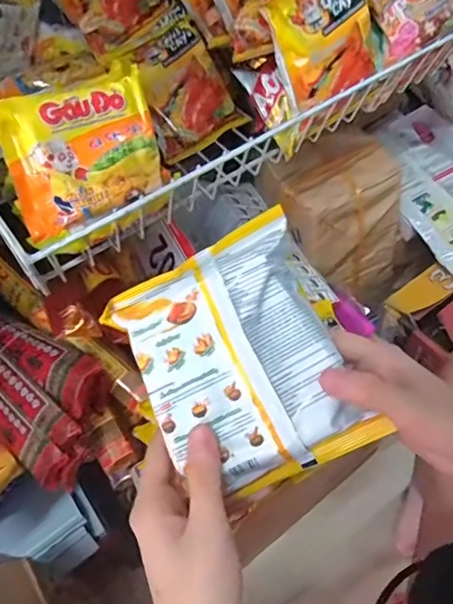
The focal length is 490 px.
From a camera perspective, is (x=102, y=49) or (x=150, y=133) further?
(x=102, y=49)

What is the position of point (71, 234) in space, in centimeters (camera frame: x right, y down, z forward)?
(-13.2, -5.8, 42.6)

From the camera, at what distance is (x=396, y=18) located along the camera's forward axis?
53.6 cm

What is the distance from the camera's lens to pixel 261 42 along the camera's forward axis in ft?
1.677

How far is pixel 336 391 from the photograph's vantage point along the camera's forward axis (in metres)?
0.271

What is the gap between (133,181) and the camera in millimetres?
435

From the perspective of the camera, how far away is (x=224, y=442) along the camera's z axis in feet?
0.927

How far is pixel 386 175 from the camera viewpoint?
0.633 metres

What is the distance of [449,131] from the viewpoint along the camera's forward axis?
80.6 centimetres

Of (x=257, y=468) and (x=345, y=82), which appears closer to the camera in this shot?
(x=257, y=468)

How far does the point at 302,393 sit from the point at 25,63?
0.537 metres

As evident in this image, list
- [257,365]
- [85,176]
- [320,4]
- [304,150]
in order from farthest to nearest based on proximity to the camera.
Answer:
1. [304,150]
2. [320,4]
3. [85,176]
4. [257,365]

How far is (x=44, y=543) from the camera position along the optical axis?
70.0 cm

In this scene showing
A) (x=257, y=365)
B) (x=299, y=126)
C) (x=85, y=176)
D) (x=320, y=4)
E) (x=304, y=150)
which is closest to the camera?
(x=257, y=365)

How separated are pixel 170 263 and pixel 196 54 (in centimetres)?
24.6

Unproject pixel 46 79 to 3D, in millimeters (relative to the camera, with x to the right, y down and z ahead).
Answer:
(-179, -222, 494)

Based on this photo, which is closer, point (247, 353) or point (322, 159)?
point (247, 353)

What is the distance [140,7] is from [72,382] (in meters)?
0.446

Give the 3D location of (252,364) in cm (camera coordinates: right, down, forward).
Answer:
(1.5, 3.6, 27.9)

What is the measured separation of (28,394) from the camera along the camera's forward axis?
0.543m

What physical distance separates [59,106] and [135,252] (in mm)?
300

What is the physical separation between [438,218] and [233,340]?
0.549 m

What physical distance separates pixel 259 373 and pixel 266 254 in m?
0.070
